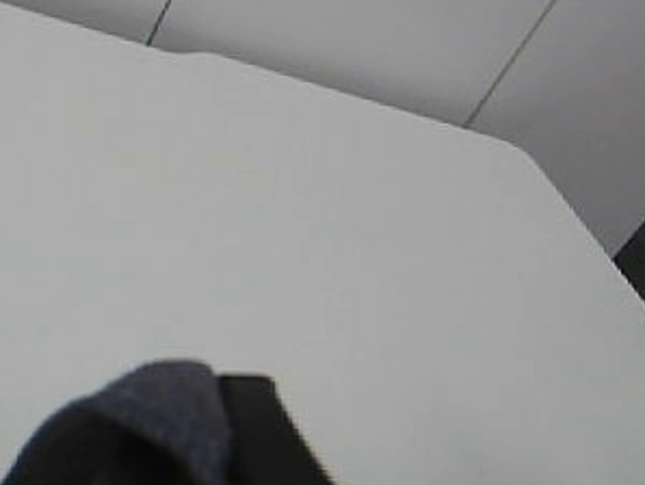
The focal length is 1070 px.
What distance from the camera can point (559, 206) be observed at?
1110 mm

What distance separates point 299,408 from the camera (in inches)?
26.02

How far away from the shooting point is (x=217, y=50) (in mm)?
1045

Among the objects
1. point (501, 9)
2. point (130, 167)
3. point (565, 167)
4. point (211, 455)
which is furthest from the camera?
point (565, 167)

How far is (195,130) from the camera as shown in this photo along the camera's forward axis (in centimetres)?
86.2

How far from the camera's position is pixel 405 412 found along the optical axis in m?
0.712

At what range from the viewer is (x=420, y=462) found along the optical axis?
68.1 centimetres

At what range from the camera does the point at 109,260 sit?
676 mm

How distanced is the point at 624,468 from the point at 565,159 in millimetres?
614

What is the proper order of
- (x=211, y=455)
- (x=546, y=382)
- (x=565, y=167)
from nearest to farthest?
(x=211, y=455) < (x=546, y=382) < (x=565, y=167)

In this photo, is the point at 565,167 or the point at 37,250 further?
the point at 565,167

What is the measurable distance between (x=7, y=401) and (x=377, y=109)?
0.618 metres

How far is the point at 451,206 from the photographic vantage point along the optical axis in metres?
0.987

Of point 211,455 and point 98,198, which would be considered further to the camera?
point 98,198

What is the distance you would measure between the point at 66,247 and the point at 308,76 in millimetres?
499

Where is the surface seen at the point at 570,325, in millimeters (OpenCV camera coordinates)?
(202, 68, 921)

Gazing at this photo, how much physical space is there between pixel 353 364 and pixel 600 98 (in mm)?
688

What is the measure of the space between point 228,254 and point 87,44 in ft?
0.846

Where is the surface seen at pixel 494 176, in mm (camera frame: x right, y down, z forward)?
(170, -67, 1090)

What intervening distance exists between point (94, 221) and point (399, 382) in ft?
0.759

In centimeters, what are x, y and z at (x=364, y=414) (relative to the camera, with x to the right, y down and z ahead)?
(2.6, 10.8, 69.1)

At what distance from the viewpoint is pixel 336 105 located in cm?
103.8

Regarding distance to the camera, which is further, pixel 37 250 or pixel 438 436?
pixel 438 436
